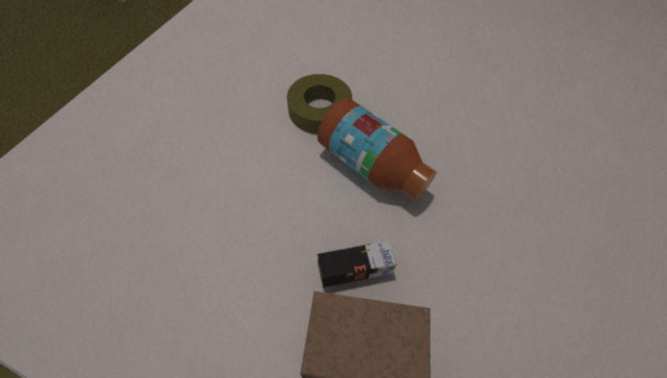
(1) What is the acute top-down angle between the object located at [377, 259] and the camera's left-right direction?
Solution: 12°
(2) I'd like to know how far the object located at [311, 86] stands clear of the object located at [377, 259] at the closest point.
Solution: 131 millimetres
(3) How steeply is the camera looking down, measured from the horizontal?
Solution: 58°
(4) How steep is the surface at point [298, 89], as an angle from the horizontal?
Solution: 0°
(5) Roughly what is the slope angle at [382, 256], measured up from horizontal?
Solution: 0°
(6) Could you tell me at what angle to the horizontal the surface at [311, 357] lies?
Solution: 0°
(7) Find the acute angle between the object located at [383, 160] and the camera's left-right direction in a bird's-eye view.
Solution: 43°
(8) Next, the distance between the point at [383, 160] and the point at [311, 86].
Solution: 129 millimetres
